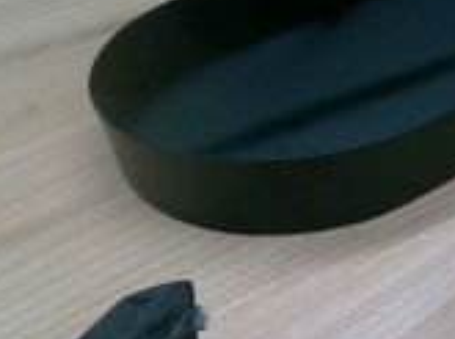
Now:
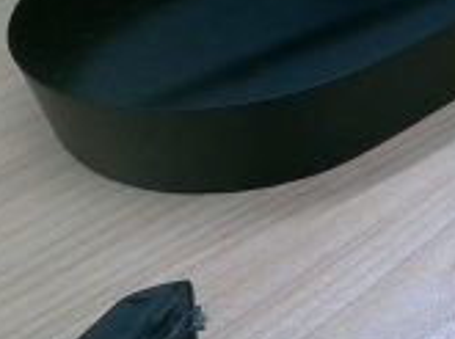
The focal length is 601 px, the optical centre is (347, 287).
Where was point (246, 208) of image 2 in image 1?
[299, 249]
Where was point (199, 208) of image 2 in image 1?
[256, 248]
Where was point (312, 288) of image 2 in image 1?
[361, 326]
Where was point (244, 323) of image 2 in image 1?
out of view
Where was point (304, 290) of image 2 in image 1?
[353, 328]
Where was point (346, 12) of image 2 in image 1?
[389, 71]
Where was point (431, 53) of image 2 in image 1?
out of view
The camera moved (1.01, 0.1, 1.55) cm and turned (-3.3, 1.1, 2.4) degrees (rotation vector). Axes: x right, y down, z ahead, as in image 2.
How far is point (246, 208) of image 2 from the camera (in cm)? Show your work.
Same point in image 1: (299, 249)
Lens distortion: small
With the camera's turn undone = (299, 249) rotated by (3.3, -1.1, -2.4) degrees = (285, 216)
Disparity in x = 285 - 246 = 39 px
Pixels from centre = 285 - 347 = -62 px
Depth = (focal length * move right - pixels from centre * move ahead) / disparity = (601 * 1.01 - (-62) * 1.55) / 39 = (607.01 - (-96.1)) / 39 = 703.11 / 39 = 18.0 cm
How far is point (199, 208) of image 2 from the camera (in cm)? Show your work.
Same point in image 1: (256, 248)
Lens distortion: small
With the camera's turn undone = (256, 248) rotated by (3.3, -1.1, -2.4) degrees = (241, 217)
Disparity in x = 241 - 199 = 42 px
Pixels from centre = 241 - 347 = -106 px
Depth = (focal length * move right - pixels from centre * move ahead) / disparity = (601 * 1.01 - (-106) * 1.55) / 42 = (607.01 - (-164.3)) / 42 = 771.31 / 42 = 18.4 cm
